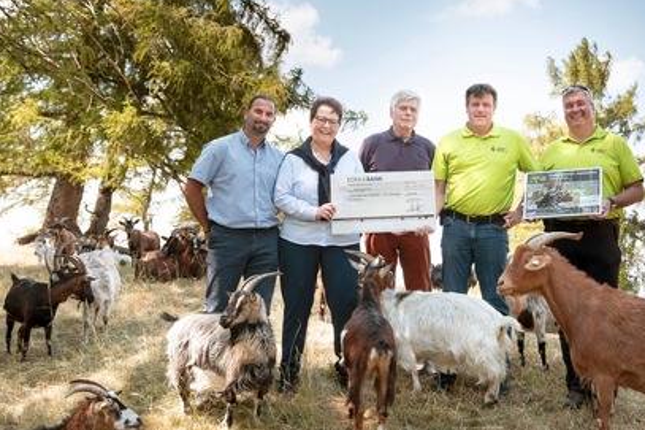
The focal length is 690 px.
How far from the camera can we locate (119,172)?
649 inches

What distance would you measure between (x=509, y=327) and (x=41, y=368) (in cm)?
561

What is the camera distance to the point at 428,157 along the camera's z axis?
6768 millimetres

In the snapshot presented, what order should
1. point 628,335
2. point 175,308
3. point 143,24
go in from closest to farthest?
point 628,335
point 175,308
point 143,24

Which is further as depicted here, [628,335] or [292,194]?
[292,194]

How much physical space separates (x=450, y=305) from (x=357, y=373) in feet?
5.43

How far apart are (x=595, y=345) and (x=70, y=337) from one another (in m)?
7.88

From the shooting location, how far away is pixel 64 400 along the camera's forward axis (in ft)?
23.8

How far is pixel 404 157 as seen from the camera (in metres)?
6.64

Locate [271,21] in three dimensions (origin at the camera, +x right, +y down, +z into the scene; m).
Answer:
(-1.35, -5.16, 18.15)

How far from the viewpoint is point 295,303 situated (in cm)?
633

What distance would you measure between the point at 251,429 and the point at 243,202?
187 cm

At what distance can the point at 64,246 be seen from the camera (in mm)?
13064

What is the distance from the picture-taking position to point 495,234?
6.18m

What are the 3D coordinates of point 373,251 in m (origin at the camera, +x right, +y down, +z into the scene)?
(0.51, 0.36, 6.90)

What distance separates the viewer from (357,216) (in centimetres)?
607

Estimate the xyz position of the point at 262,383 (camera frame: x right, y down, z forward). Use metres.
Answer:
(-0.48, 1.37, 5.86)

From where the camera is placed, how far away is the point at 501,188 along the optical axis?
6181 mm

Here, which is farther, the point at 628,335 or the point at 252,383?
the point at 252,383

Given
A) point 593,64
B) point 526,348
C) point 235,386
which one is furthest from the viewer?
point 593,64

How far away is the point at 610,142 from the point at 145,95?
526 inches

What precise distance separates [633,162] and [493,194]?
1237 millimetres
